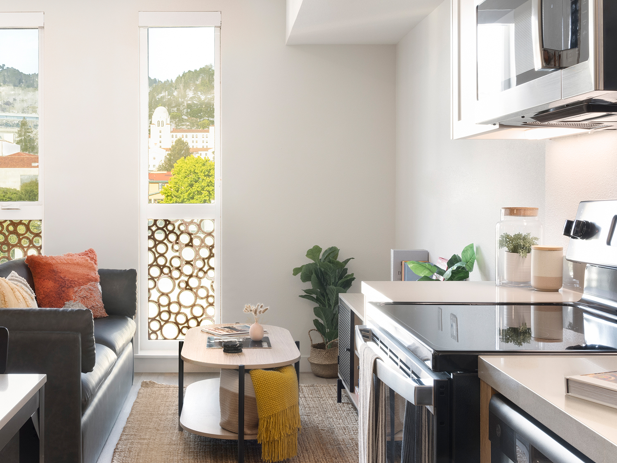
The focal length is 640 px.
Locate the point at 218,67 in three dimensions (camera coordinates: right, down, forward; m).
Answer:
(-0.65, -1.16, 4.46)

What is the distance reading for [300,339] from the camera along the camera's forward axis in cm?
454

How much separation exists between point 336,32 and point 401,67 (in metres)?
0.55

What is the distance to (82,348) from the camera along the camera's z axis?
247cm

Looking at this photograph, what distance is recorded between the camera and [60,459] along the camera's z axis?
2.43 metres

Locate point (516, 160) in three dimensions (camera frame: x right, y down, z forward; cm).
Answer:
(82, -29, 266)

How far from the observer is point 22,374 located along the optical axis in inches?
60.3

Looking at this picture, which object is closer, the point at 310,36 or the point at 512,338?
the point at 512,338

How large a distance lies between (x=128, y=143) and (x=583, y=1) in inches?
137

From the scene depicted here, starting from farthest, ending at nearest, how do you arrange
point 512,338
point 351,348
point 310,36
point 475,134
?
point 310,36
point 351,348
point 475,134
point 512,338

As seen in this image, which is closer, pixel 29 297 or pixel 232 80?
pixel 29 297

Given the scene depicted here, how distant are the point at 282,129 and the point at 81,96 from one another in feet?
4.68

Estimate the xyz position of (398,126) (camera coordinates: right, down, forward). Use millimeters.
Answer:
(606, -728, 4485)

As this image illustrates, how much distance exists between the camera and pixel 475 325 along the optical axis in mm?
1603

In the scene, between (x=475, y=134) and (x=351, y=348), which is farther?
(x=351, y=348)

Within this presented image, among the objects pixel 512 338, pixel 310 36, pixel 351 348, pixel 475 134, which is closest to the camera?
pixel 512 338

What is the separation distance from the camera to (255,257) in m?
4.48

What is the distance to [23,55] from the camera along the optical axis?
4327 mm

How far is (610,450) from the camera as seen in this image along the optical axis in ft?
2.75

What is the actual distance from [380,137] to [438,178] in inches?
39.4

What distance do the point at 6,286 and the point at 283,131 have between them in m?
2.23

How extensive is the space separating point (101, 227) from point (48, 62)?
1.21 metres

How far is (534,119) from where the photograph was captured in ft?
5.79
